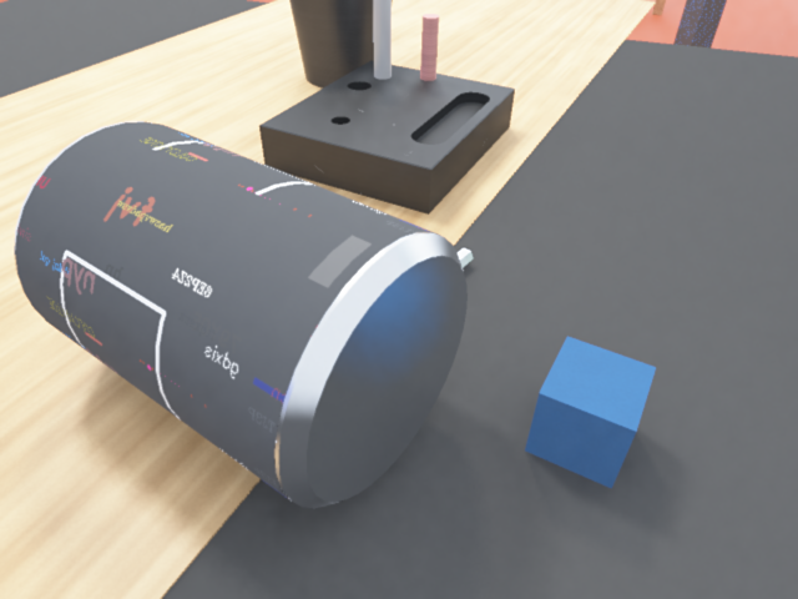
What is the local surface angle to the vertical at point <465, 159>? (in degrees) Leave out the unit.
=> 0
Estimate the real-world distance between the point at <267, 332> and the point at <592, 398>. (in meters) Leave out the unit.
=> 0.090
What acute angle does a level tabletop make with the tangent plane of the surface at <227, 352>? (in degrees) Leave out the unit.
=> 54
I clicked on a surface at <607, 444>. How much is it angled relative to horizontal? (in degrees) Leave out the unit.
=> 90
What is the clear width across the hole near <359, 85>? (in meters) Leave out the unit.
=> 0.014
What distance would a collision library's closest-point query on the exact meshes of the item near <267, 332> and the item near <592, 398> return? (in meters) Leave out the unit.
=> 0.026
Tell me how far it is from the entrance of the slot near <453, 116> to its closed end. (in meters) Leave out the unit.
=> 0.006
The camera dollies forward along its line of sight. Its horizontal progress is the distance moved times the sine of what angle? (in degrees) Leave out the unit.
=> 50
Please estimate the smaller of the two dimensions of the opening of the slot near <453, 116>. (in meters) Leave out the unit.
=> 0.018
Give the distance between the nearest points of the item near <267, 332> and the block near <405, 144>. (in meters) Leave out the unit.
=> 0.078
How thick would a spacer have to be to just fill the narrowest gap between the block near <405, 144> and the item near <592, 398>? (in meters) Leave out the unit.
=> 0.114
